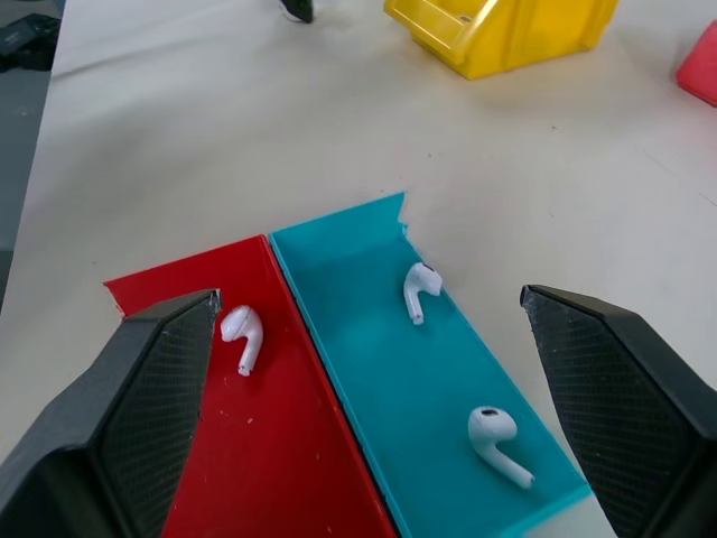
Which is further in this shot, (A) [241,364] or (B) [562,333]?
(A) [241,364]

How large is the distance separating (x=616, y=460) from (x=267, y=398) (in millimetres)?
146

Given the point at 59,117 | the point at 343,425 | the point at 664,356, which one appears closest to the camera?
the point at 664,356

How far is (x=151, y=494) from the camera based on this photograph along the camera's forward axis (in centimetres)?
6.6

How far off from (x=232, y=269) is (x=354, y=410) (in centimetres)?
8.2

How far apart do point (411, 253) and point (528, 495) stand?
126mm

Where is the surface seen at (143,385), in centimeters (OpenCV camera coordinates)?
(-3.1, 1.7, 6.5)

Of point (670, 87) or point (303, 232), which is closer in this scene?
point (303, 232)

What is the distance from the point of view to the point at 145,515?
64 millimetres

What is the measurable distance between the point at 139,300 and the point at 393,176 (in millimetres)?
176

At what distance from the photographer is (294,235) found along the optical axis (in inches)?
8.51

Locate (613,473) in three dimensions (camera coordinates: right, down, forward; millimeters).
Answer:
(42, 33, 70)

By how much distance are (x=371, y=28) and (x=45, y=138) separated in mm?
312

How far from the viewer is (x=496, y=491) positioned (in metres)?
0.16

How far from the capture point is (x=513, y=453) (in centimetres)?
17.1

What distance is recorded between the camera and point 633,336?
7.0cm

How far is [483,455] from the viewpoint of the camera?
0.17 metres

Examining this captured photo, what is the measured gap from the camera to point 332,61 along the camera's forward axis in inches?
15.95

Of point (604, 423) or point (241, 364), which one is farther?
point (241, 364)

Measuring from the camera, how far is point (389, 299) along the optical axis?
22.2cm

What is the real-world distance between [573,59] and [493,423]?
363 millimetres

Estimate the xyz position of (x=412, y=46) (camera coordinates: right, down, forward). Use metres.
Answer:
(0.057, -0.209, 0.416)

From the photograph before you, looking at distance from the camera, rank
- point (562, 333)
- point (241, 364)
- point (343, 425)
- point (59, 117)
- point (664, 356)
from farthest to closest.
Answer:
point (59, 117) → point (241, 364) → point (343, 425) → point (562, 333) → point (664, 356)
